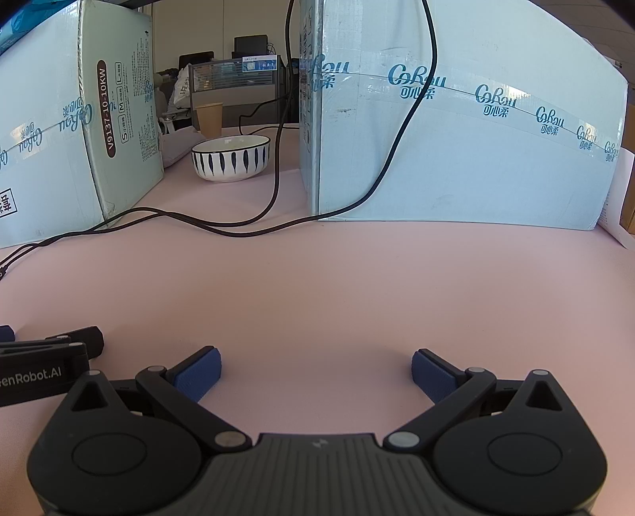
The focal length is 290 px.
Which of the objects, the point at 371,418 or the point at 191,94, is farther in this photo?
the point at 191,94

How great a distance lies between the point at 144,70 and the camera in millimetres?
274

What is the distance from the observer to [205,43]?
240.2 cm

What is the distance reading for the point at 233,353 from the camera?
15.6cm

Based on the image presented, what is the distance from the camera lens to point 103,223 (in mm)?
262

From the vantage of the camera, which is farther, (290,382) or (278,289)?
(278,289)

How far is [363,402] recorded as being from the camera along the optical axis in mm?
134

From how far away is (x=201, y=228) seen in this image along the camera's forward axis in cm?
26.7

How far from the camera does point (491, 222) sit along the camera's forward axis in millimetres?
296

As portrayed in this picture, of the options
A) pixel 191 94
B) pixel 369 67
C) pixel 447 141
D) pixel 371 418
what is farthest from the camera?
pixel 191 94

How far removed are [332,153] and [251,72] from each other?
2.02 m

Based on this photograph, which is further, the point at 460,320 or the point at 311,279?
the point at 311,279

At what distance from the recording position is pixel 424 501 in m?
0.04

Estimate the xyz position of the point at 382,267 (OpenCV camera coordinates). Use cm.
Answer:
(5.0, -1.0, 22.3)

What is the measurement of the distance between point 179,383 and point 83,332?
99 mm

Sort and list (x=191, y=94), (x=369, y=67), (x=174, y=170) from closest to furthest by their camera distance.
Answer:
(x=369, y=67) < (x=174, y=170) < (x=191, y=94)

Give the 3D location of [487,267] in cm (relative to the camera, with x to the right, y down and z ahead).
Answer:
(14.7, -1.1, 22.7)

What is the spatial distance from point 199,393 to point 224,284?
0.11 metres

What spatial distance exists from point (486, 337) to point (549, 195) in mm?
256

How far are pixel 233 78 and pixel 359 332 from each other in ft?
7.19

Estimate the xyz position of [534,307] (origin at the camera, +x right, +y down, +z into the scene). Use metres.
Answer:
(0.169, 0.021, 0.186)

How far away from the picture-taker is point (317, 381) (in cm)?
14.3
